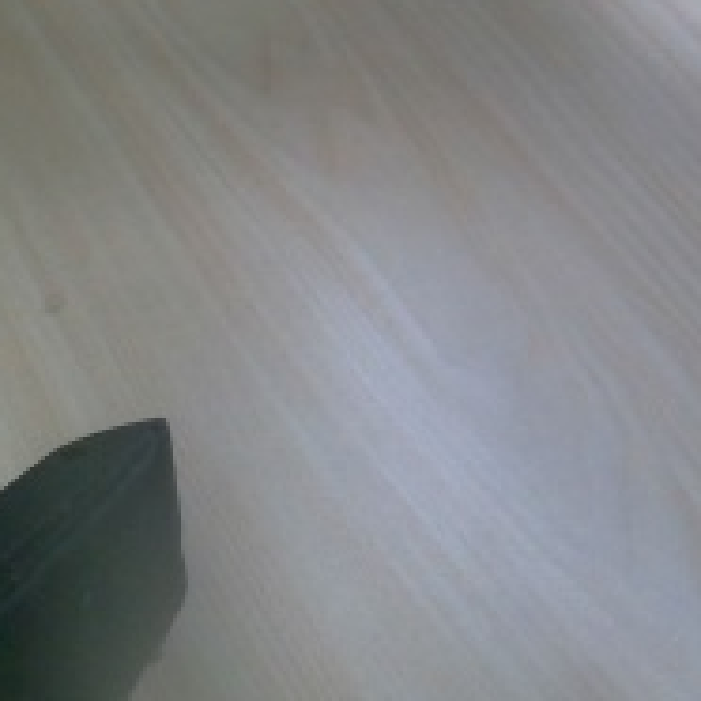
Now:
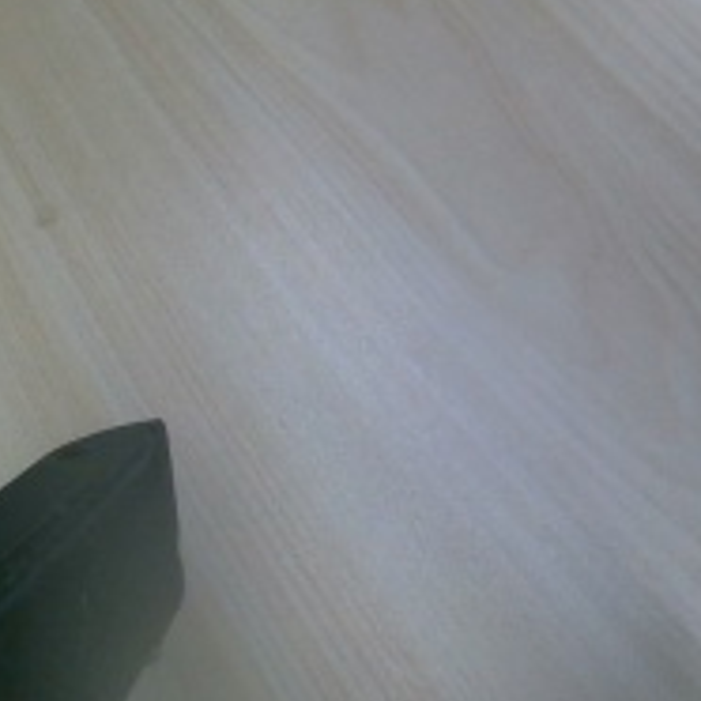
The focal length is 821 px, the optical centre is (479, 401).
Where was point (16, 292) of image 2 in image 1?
[28, 372]
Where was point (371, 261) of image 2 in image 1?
[336, 352]
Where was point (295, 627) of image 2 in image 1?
[261, 673]
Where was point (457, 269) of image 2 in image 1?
[410, 361]
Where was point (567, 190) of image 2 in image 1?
[508, 291]
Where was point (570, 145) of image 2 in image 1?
[514, 250]
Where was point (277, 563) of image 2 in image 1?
[247, 618]
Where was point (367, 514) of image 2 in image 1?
[325, 577]
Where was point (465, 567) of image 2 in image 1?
[406, 624]
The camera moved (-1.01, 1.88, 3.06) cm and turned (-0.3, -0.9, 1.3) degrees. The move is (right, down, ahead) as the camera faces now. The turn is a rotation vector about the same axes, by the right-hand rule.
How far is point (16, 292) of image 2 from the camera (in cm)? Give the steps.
In image 1: (28, 372)
Lens distortion: small
Without the rotation = (28, 372) rotated by (0.3, 0.9, -1.3) degrees = (44, 378)
Disparity in y = 378 - 292 = 86 px
Pixels from centre = 378 - 401 = -23 px
Depth = (focal length * move down - pixels from centre * move ahead) / disparity = (821 * 1.88 - (-23) * 3.06) / 86 = (1543.48 - (-70.38)) / 86 = 1613.86 / 86 = 18.8 cm
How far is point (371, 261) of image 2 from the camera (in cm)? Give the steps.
In image 1: (336, 352)
Lens distortion: small
Without the rotation = (336, 352) rotated by (0.3, 0.9, -1.3) degrees = (348, 351)
Disparity in y = 351 - 261 = 90 px
Pixels from centre = 351 - 401 = -50 px
Depth = (focal length * move down - pixels from centre * move ahead) / disparity = (821 * 1.88 - (-50) * 3.06) / 90 = (1543.48 - (-153)) / 90 = 1696.48 / 90 = 18.8 cm
